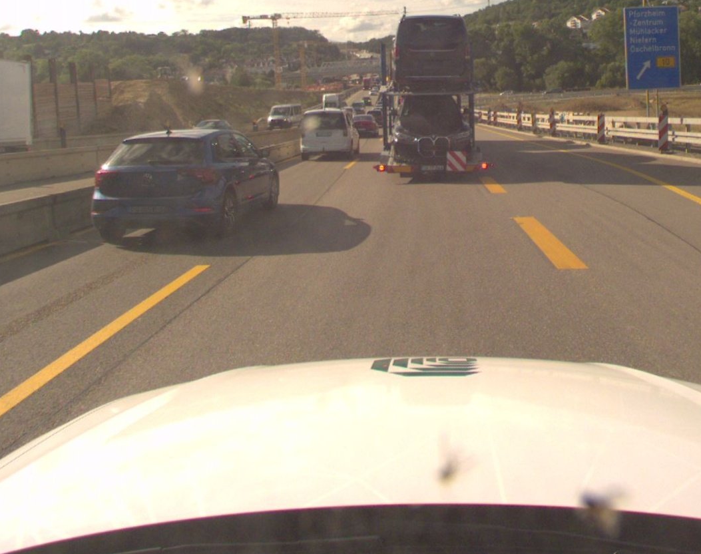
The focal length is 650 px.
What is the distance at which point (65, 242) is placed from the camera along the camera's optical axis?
881 centimetres

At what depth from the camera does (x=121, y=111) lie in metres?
56.1

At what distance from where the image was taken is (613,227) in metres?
8.13

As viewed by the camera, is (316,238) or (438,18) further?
(438,18)

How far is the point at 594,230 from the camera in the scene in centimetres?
811

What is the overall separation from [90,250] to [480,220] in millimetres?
5093

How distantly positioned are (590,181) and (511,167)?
4190mm

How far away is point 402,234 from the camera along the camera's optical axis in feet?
27.7

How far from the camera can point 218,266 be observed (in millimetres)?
7315

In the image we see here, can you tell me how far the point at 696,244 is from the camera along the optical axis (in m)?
6.95

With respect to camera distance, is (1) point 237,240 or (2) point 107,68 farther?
(2) point 107,68

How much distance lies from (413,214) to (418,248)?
8.41 ft

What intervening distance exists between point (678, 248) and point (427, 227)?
3226mm

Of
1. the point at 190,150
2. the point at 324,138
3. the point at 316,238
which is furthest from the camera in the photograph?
the point at 324,138

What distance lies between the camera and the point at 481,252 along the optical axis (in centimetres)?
710

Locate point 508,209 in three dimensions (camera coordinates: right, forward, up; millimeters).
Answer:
(2502, 10023, 1004)

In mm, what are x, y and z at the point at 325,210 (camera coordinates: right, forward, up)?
(-388, 10809, 1067)

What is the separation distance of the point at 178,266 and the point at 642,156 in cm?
1593

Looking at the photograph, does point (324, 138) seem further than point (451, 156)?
Yes

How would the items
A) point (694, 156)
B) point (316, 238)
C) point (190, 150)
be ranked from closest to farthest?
point (190, 150) < point (316, 238) < point (694, 156)

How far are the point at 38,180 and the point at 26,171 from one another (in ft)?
1.92

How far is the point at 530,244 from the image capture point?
7.41m

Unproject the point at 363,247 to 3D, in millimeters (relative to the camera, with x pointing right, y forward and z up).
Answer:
(176, 7727, 343)
